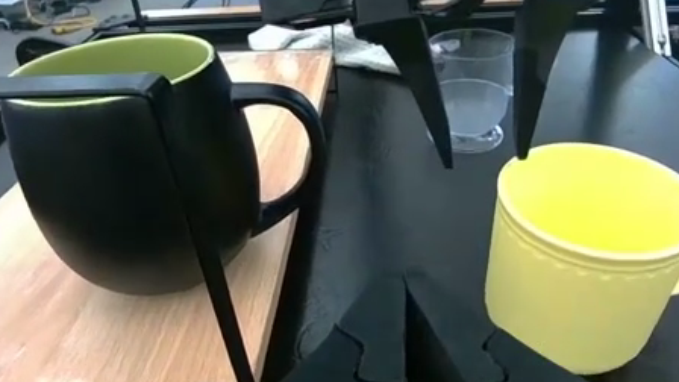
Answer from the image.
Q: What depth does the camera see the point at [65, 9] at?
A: About 4.033 metres.
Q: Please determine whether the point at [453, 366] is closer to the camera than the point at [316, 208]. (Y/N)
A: Y.
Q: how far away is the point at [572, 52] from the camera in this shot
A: About 0.611 metres.
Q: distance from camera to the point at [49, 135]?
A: About 0.194 metres.
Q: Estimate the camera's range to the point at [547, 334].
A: About 0.222 metres.
